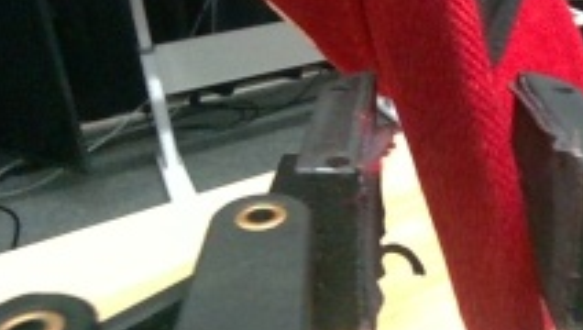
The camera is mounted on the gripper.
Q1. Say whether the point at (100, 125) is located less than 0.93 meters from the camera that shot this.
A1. no

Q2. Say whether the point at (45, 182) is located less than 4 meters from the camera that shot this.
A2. yes

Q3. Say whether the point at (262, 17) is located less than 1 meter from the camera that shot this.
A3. no

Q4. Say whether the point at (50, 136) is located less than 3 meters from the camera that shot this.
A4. yes

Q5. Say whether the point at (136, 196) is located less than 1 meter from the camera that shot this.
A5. no

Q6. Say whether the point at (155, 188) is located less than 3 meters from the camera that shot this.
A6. yes

